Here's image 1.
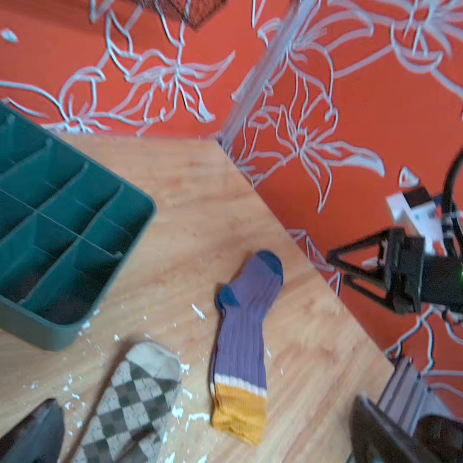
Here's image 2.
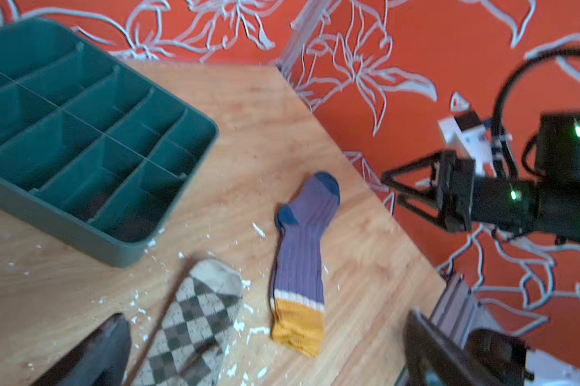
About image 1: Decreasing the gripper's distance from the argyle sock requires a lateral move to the left.
